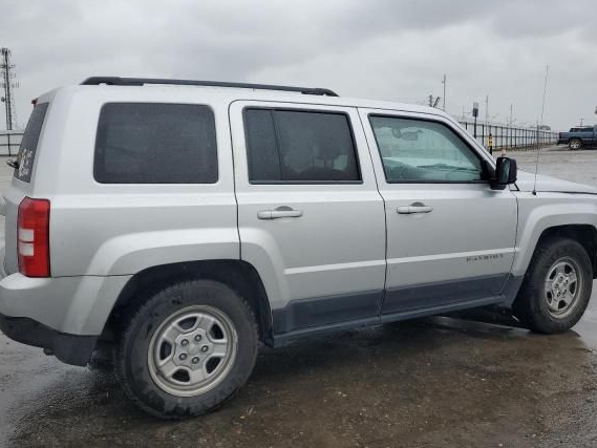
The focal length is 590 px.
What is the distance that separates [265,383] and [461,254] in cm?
161

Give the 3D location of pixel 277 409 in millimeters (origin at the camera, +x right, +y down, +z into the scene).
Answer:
(-123, 1091, 3500)

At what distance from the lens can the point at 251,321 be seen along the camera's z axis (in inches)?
138

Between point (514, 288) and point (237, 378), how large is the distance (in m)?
2.35

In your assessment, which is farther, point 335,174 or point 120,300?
point 335,174

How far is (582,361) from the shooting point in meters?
4.24

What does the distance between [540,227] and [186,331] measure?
9.32 feet

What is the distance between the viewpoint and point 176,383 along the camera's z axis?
3340 mm

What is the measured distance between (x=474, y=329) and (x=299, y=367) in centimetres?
169

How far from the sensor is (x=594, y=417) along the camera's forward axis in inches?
133

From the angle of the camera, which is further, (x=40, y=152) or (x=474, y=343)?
(x=474, y=343)

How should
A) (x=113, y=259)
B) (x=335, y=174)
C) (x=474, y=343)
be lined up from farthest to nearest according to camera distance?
(x=474, y=343) > (x=335, y=174) > (x=113, y=259)

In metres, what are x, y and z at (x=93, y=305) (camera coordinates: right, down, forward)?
(-1.04, 0.42, 3.03)

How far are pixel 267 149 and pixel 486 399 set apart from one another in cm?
201

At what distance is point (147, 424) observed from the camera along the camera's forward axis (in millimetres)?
3319

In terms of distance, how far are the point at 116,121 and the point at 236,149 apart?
676 mm

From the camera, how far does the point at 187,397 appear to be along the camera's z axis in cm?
335

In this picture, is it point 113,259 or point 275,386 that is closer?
point 113,259

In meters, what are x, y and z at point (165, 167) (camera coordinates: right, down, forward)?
(-0.73, -0.31, 3.26)

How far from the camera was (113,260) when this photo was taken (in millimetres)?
3012

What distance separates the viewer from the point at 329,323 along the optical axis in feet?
12.4

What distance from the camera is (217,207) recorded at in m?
3.28

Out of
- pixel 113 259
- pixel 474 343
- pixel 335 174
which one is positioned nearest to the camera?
pixel 113 259
